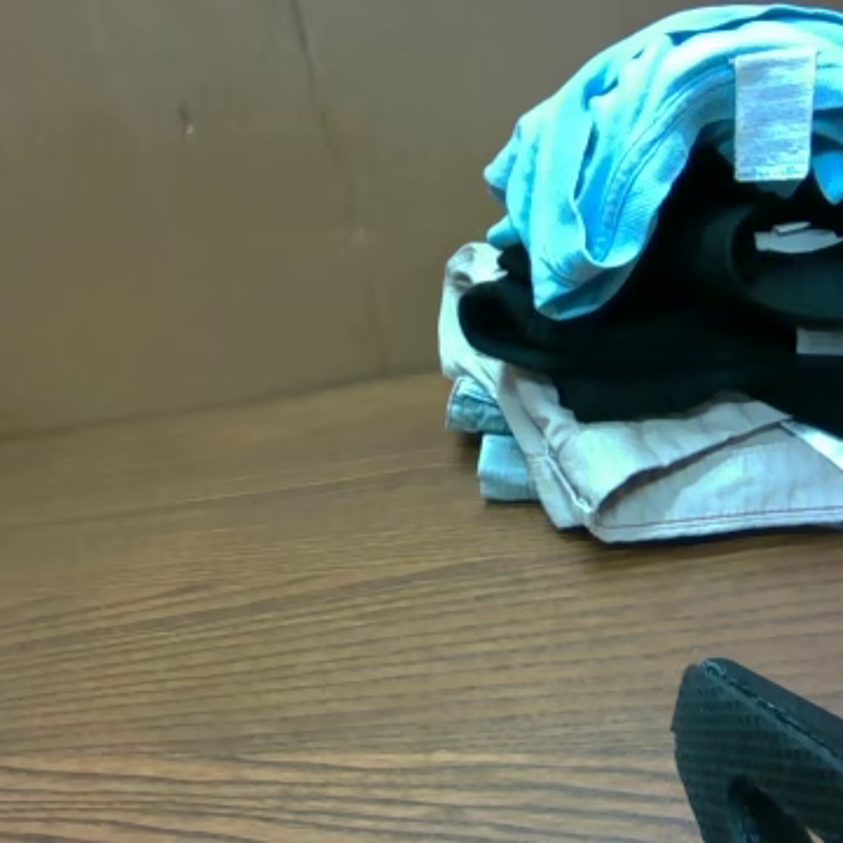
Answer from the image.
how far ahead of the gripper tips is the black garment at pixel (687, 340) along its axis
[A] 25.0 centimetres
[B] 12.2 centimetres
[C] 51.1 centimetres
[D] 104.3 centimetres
A
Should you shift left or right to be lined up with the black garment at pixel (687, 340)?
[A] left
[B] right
B
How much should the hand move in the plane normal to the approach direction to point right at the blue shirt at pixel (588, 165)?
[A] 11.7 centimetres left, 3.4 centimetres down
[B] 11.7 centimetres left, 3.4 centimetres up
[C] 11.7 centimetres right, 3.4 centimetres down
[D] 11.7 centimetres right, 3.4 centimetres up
D
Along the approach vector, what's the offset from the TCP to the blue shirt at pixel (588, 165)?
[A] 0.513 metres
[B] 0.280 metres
B
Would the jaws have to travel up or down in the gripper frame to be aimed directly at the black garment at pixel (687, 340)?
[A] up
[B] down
B
